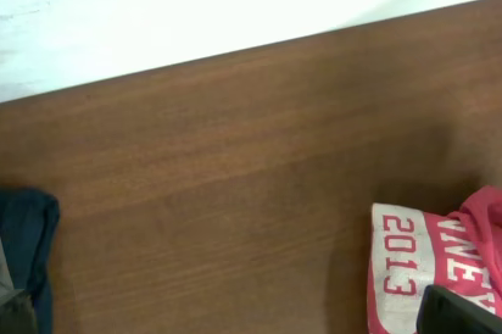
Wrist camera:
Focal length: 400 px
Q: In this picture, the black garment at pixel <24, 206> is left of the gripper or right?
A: left
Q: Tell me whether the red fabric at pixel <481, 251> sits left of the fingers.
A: no
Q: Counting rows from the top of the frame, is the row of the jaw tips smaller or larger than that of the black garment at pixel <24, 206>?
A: larger
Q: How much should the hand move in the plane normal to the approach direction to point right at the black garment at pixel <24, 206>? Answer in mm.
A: left 195 millimeters and down 125 millimeters
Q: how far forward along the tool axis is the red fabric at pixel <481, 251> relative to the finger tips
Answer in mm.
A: 219 millimeters
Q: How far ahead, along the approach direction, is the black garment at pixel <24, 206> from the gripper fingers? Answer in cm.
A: 25.0 centimeters
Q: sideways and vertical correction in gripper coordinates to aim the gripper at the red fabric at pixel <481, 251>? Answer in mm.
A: right 231 millimeters and down 154 millimeters
